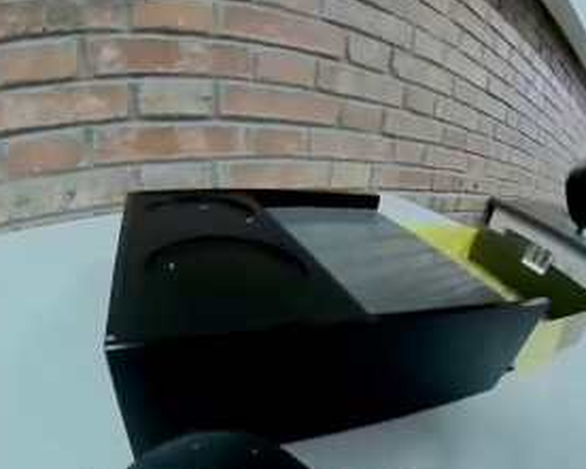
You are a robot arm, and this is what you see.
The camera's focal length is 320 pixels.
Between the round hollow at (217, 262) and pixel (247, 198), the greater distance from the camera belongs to pixel (247, 198).
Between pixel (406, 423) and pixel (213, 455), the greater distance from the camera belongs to pixel (406, 423).
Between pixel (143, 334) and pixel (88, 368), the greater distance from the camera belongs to pixel (88, 368).
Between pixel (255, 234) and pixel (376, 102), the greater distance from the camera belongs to pixel (376, 102).
